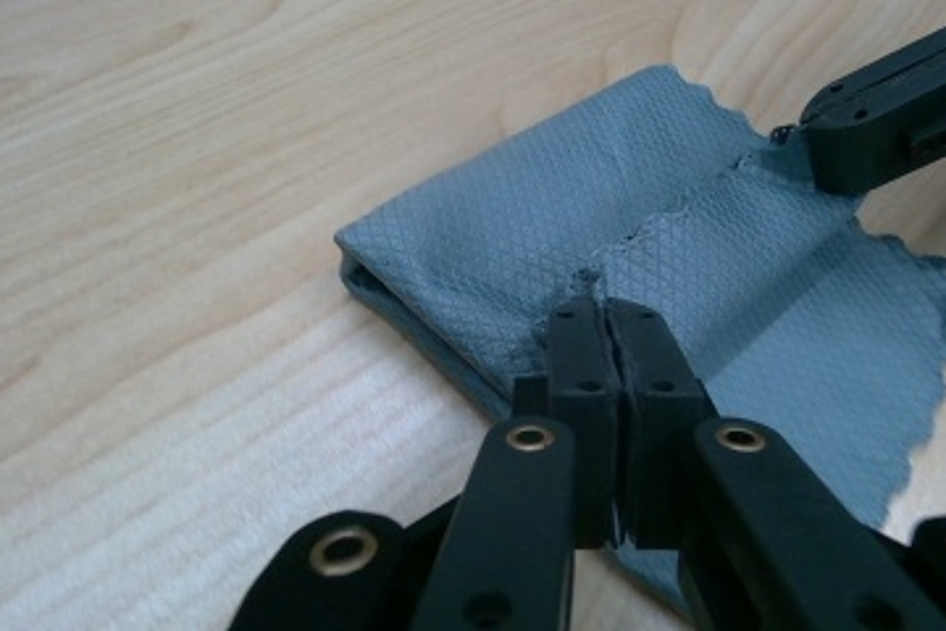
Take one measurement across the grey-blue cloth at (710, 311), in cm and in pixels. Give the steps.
Actual size ~ 12.1 cm
Edges: (445, 171), (928, 427)
Size in the image = sqrt((928 - 445)**2 + (427 - 171)**2) = 547 px
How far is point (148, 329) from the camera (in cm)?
12.5
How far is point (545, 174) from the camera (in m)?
0.14
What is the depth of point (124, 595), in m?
0.10
